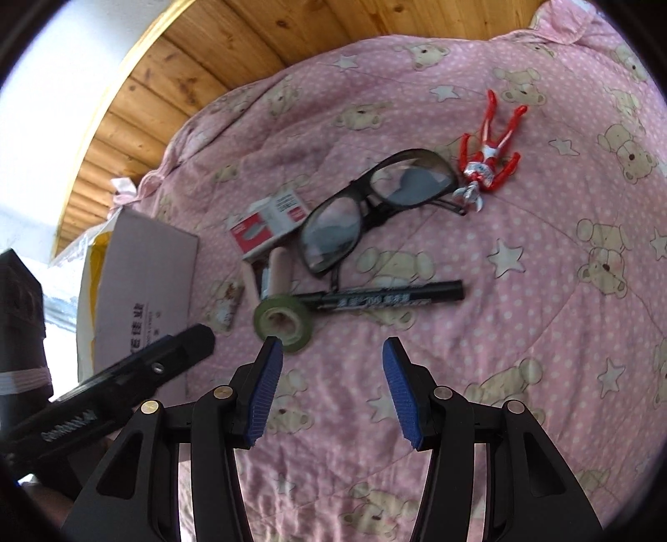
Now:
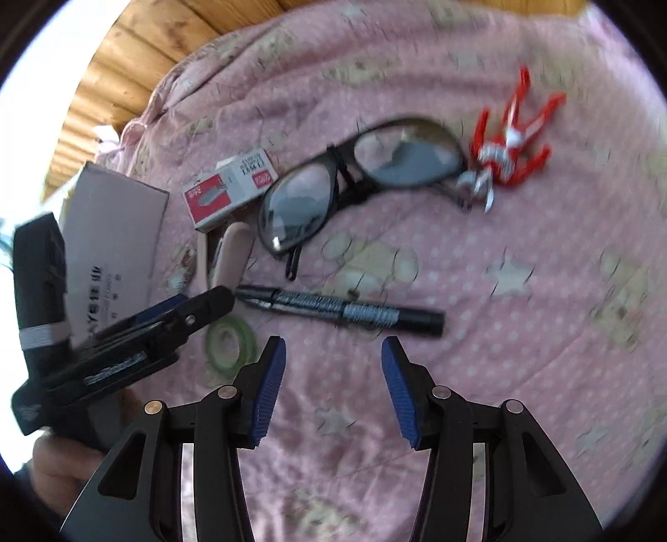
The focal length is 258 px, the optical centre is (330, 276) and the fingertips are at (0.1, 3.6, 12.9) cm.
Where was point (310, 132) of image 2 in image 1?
[329, 173]
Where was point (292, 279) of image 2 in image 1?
[335, 291]
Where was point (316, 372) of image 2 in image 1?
[364, 366]
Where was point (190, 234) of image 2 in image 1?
[228, 271]
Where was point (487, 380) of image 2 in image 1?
[506, 342]
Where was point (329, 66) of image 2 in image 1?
[335, 115]
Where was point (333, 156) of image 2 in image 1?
[356, 188]
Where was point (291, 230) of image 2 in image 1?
[327, 254]
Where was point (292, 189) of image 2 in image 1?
[322, 220]
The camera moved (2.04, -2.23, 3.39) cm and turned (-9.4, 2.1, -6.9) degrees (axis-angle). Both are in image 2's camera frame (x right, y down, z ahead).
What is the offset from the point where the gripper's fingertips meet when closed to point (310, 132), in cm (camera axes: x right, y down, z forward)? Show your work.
Same point in image 1: (329, 173)
Lens distortion: too large to triangulate
Estimated depth: about 17.7 cm
Right of the camera: about -1.5 cm
Down from the camera: about -11.1 cm
From the fingertips = (right, down, depth) - fingertips = (-1.5, -11.1, 17.7) - (0.1, 3.6, 12.9) = (-1.6, -14.7, 4.8) cm
Is that point where the fingertips would close? no
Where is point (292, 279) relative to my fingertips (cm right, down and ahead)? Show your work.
Same point in image 1: (335, 291)
Lens distortion: small
With the camera's turn undone = (335, 291) rotated by (9.4, -2.1, 6.9) degrees = (326, 249)
Shift in x = 326 - 292 = 34 px
Pixels from centre = 326 - 330 = -4 px
Depth = (focal length * move right - pixels from centre * move ahead) / shift = (258 * 2.04 - (-4) * 3.39) / 34 = (526.32 - (-13.56)) / 34 = 539.88 / 34 = 15.9 cm
Right of the camera = (x - centre x) * depth / focal length = (292 - 330) * 15.9 / 258 = -2.3 cm
Down from the camera = (y - centre y) * depth / focal length = (279 - 276) * 15.9 / 258 = 0.2 cm
From the fingertips = (right, down, depth) - fingertips = (-2.3, 0.2, 15.9) - (0.1, 3.6, 12.9) = (-2.4, -3.4, 3.0) cm
Is that point where the fingertips would close? no
